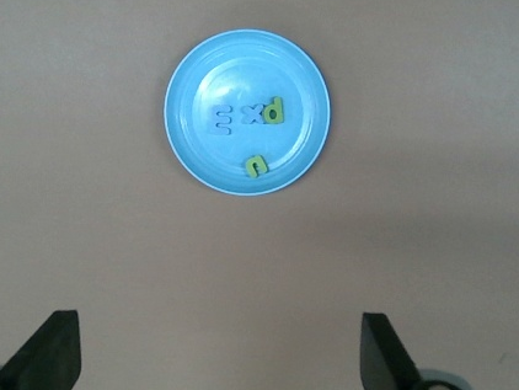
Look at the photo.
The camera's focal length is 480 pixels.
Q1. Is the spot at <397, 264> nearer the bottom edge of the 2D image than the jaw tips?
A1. no

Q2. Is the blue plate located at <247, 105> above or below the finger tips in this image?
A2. above

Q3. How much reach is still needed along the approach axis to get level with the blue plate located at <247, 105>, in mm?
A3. 434 mm

